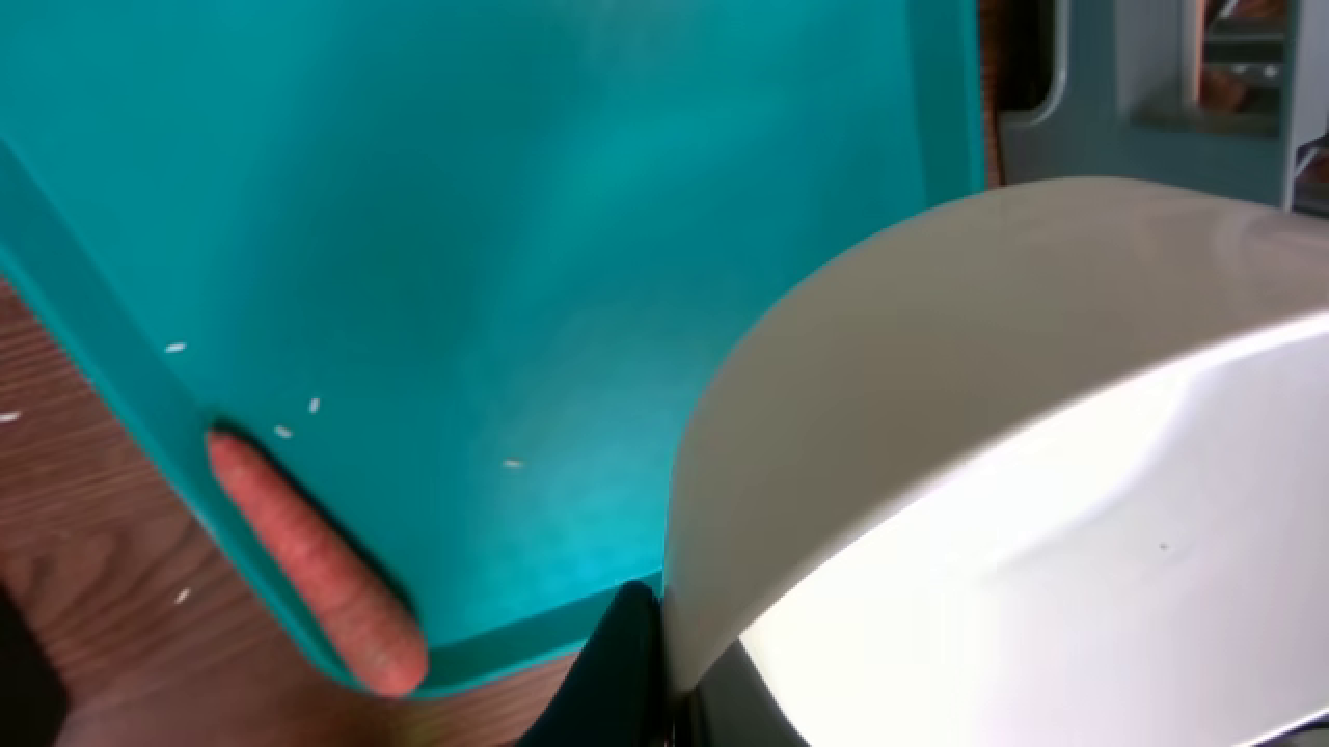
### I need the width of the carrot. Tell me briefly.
About 0.9 inches.

